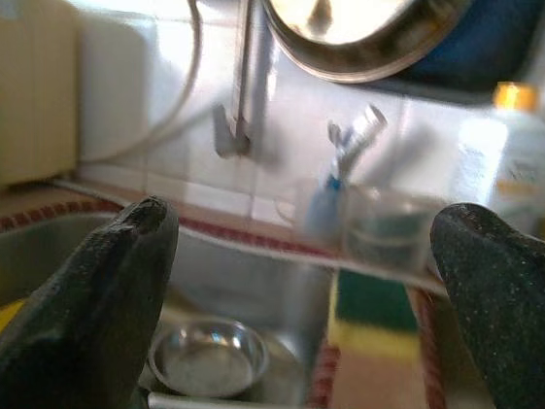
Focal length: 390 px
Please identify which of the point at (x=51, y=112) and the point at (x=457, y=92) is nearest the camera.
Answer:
The point at (x=457, y=92)
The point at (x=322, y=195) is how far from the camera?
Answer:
49.3 cm
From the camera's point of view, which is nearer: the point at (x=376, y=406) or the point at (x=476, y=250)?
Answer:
The point at (x=476, y=250)
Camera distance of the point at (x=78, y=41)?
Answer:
61.1 cm
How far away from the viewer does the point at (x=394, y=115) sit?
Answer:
50.8 cm
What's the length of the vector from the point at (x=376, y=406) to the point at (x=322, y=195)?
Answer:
28.1 cm
